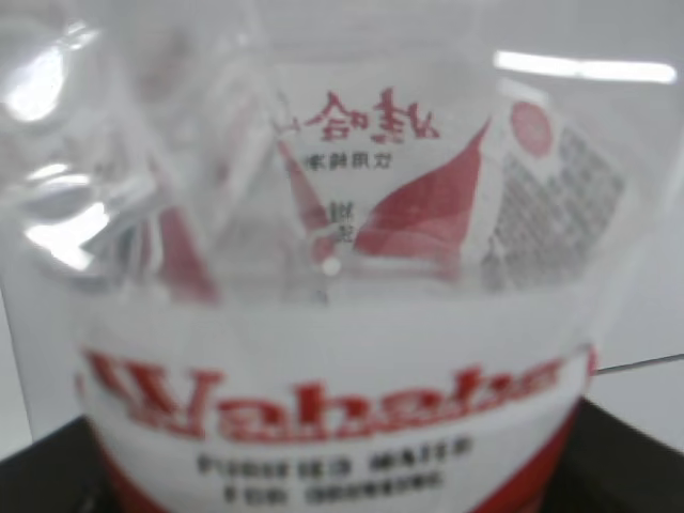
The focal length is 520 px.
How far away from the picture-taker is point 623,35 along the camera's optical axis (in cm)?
29.6

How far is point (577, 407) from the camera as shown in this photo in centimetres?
7.9

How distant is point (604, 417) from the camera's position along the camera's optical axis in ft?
0.25

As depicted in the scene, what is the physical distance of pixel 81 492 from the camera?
59 millimetres

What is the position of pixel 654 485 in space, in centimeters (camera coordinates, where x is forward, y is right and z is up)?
(5.9, 3.5, -2.8)

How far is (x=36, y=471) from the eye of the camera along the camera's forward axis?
0.209 ft

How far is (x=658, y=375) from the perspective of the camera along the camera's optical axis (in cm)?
28.4

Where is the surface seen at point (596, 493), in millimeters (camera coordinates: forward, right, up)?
(58, 28, -28)

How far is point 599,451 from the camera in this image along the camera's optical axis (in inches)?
2.67

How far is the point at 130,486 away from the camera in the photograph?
0.06 m

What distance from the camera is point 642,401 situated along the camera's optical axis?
28.5 centimetres
